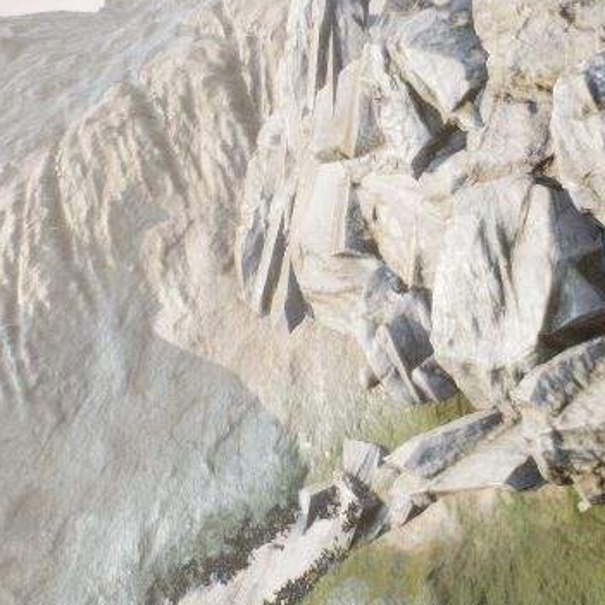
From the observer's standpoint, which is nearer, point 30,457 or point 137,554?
point 137,554

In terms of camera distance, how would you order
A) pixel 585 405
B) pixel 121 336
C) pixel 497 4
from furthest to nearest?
pixel 121 336, pixel 497 4, pixel 585 405

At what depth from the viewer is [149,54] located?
4933 centimetres

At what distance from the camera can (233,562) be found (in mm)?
20457

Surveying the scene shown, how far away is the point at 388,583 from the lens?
1558 centimetres

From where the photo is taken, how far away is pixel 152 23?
201 feet

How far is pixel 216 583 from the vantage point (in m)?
20.9

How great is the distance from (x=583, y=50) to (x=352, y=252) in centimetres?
1136

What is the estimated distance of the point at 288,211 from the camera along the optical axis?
27.7 meters

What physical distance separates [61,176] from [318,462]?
33.3m

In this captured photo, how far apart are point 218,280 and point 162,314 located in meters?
3.91

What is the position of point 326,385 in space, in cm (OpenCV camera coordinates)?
(100, 306, 2301)

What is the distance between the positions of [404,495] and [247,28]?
119ft

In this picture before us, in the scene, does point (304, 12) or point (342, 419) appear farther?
point (304, 12)

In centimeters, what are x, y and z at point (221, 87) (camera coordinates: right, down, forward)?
(-577, -1546, 3727)

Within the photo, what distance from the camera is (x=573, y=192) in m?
14.2

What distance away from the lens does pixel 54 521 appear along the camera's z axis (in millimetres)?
27569

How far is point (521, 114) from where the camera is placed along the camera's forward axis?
15.8 metres

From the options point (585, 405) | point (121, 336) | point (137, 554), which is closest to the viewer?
point (585, 405)

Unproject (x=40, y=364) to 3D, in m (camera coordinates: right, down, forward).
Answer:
(-14.94, 3.17, 33.08)

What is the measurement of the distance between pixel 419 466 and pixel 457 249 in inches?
259

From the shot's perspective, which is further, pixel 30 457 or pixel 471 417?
pixel 30 457

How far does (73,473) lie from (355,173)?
19769 mm
